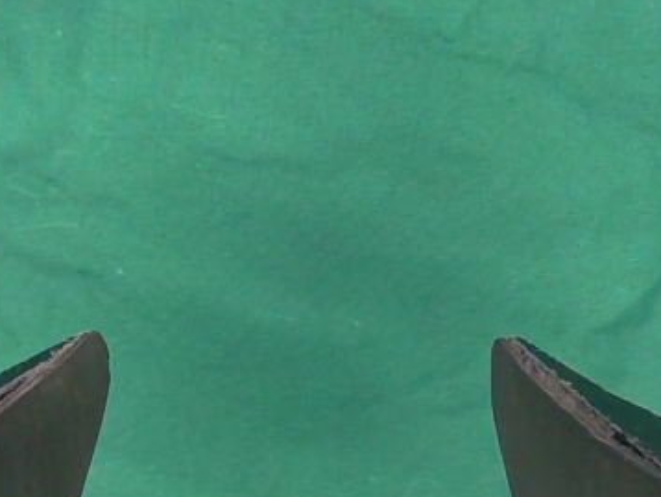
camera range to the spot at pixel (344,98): 275 mm
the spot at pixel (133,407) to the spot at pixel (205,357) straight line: 35 mm
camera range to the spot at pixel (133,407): 286 mm
